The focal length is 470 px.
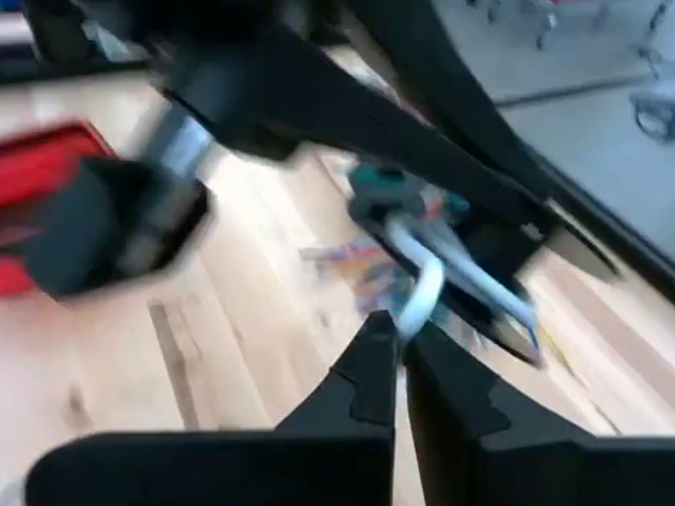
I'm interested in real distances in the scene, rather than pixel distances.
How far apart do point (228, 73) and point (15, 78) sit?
19.62 inches

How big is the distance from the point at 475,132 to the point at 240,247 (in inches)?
10.70

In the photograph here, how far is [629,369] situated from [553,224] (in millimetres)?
256

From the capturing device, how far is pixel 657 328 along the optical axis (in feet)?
1.086

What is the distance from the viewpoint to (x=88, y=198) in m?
0.109

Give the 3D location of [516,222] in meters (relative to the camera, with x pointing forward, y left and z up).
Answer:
(0.112, -0.044, 0.007)

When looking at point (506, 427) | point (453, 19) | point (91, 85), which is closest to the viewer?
point (506, 427)

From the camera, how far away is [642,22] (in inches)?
121.76

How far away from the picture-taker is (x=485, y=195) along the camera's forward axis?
0.110m

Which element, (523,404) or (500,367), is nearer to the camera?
(523,404)

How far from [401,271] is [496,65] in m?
2.458

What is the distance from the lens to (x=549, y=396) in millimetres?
287

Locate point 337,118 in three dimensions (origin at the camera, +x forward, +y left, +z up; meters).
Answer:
(0.106, 0.000, 0.031)

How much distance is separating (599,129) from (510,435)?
7.812 ft

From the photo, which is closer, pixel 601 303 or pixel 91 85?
pixel 601 303

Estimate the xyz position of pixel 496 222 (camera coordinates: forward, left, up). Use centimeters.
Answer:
(11.6, -4.1, 0.8)

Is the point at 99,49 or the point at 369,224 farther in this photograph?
the point at 99,49

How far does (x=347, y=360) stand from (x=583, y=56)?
3138 millimetres

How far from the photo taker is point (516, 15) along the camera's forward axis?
9.770ft

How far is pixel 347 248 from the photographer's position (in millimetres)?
358

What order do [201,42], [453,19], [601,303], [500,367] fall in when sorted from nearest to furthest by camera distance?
[201,42] < [500,367] < [601,303] < [453,19]

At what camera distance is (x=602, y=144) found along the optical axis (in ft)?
6.420

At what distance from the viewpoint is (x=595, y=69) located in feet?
8.210
